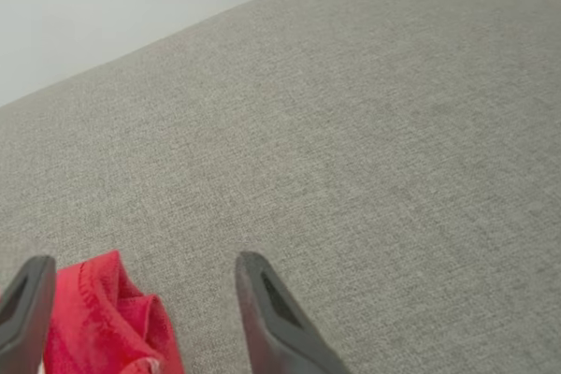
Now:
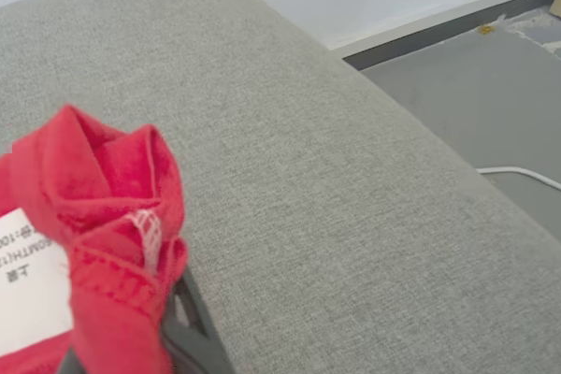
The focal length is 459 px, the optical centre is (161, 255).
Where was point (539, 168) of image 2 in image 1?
out of view
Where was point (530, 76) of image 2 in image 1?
out of view
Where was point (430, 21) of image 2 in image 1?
out of view
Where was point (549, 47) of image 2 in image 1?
out of view
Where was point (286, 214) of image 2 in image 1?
out of view
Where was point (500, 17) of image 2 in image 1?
out of view
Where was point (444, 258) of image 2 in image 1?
out of view
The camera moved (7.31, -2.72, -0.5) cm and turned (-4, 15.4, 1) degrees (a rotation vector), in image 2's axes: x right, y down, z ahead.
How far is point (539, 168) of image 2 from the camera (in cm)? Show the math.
In image 1: out of view, so can't triangulate
Depth ≈ 58.9 cm
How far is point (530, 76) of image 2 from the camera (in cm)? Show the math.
In image 1: out of view, so can't triangulate
Depth ≈ 70.0 cm
